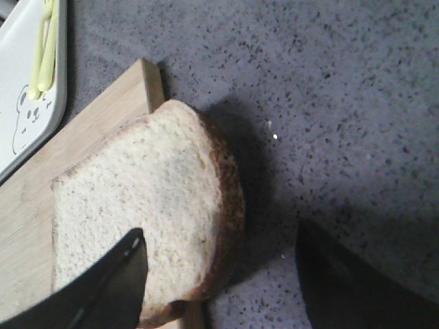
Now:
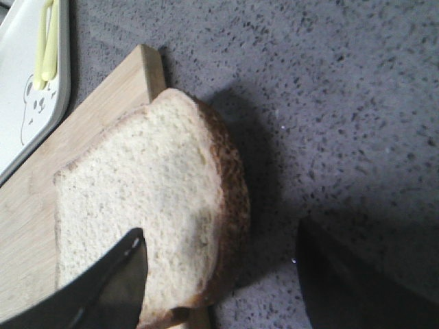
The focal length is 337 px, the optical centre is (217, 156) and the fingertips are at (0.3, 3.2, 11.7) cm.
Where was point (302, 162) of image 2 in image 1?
[292, 167]
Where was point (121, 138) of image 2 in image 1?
[123, 145]
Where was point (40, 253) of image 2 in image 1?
[32, 259]
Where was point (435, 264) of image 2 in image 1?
[410, 255]
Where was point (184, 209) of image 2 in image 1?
[184, 209]
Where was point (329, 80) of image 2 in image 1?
[317, 95]
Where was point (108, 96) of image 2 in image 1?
[107, 107]
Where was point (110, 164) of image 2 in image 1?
[110, 169]
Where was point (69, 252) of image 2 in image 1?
[66, 255]
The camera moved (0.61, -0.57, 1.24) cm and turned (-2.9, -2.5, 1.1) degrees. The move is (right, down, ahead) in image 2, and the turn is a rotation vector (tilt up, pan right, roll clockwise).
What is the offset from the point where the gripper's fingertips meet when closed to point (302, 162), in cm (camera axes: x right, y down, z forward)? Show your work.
In image 1: (292, 167)
Lens distortion: small, but the parallax is too slight for a reliable depth
Depth by eye ≈ 14.4 cm
Right of the camera = (x − centre x) × depth / focal length = (302 − 217) × 14.4 / 337 = 3.6 cm
Down from the camera = (y − centre y) × depth / focal length = (162 − 156) × 14.4 / 337 = 0.3 cm
From the fingertips = (right, down, depth) − fingertips = (3.6, 0.3, 14.4) − (0.3, 3.2, 11.7) = (3.3, -2.9, 2.7) cm
Would closing now pinch that exact spot? no
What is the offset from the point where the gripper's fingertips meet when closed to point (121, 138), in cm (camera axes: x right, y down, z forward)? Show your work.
In image 1: (123, 145)
Lens distortion: small
Corrected for the turn = (123, 145) rotated by (2.9, 2.5, -1.1) degrees = (138, 130)
Shift in x = 138 − 121 = 17 px
Pixels from centre = 138 − 217 = -79 px
Depth = (focal length × move right − pixels from centre × move ahead) / shift = (337 × 0.61 − (-79) × 1.24) / 17 = (205.57 − (-97.96)) / 17 = 303.53 / 17 = 17.9 cm
Right of the camera = (x − centre x) × depth / focal length = (121 − 217) × 17.9 / 337 = -5.1 cm
Down from the camera = (y − centre y) × depth / focal length = (138 − 156) × 17.9 / 337 = -1.0 cm
From the fingertips = (right, down, depth) − fingertips = (-5.1, -1.0, 17.9) − (0.3, 3.2, 11.7) = (-5.4, -4.2, 6.2) cm
Would closing now pinch that exact spot? no
